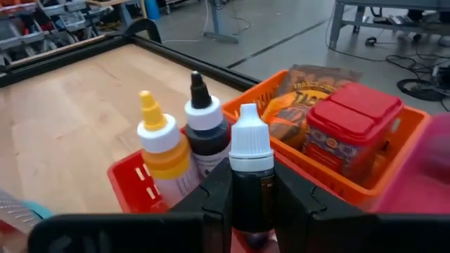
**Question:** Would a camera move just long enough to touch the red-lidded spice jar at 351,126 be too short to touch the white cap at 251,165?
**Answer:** no

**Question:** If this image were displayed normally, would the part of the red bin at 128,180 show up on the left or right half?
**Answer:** left

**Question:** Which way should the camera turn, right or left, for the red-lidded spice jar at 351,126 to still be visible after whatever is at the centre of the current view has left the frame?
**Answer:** right

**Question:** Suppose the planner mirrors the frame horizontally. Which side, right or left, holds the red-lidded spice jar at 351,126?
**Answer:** left

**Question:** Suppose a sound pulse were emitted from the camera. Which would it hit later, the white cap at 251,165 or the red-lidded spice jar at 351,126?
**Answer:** the red-lidded spice jar

